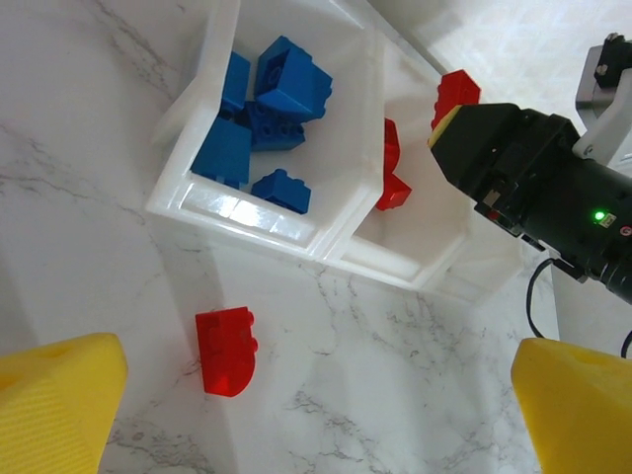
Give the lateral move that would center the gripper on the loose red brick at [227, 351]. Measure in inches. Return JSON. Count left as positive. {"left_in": 2.0}
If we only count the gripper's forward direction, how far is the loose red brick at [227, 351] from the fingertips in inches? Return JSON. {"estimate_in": 3.4}
